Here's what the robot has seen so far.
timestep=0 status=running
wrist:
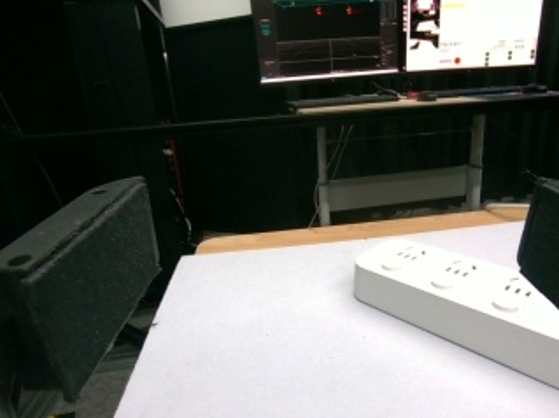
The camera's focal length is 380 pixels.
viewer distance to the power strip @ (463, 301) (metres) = 0.24
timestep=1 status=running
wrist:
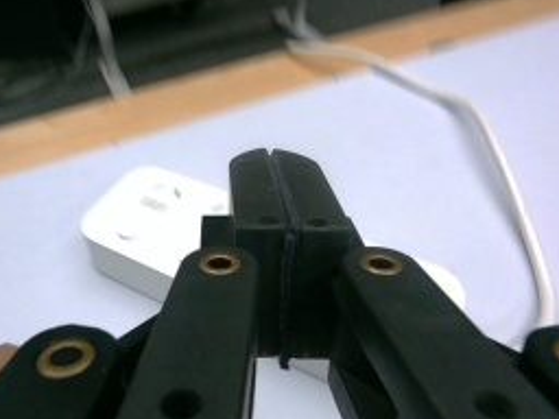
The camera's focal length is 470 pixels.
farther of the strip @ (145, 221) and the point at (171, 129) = point at (171, 129)
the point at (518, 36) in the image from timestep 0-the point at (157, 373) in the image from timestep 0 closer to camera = point at (157, 373) in the image from timestep 0
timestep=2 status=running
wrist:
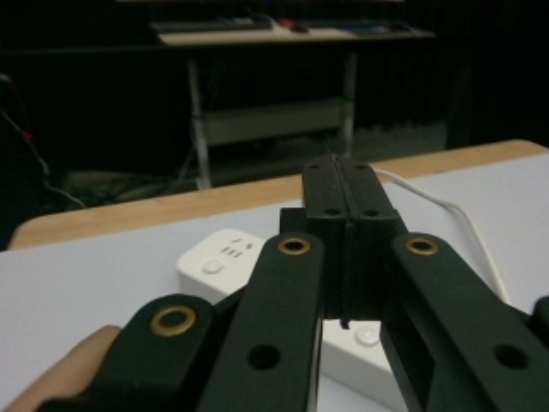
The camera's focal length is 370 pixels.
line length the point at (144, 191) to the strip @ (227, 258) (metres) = 1.83
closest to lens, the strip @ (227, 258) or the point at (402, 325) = point at (402, 325)
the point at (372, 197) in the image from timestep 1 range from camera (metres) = 0.33
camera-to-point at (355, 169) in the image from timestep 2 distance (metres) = 0.11
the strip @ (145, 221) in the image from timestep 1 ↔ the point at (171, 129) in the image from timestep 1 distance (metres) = 0.14
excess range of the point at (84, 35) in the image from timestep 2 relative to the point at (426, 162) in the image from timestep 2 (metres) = 1.19
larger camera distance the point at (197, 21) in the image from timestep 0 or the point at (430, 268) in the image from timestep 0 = point at (197, 21) in the image from timestep 0
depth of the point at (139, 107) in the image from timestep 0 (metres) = 1.40
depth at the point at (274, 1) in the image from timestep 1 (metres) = 2.19
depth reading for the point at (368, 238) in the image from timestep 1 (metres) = 0.30
